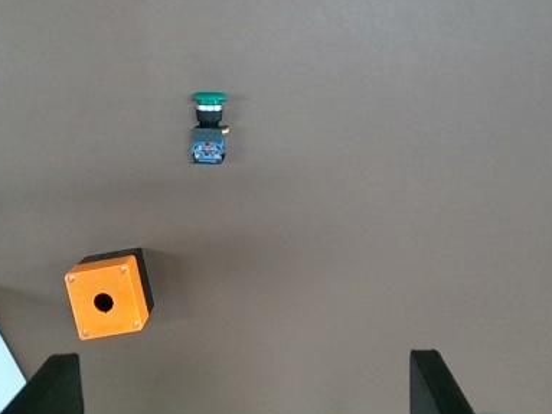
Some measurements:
shallower of the point at 71,245 and the point at 56,372:
The point at 56,372
true distance the point at 486,129 to the point at 212,185:
0.326 m
measured depth of the point at 179,258:
0.681 m
the point at 499,225 → the point at 150,390 length:
0.475 m
distance from the point at 71,245 to the point at 179,258:
0.131 m
depth to the point at 150,390:
0.722 m
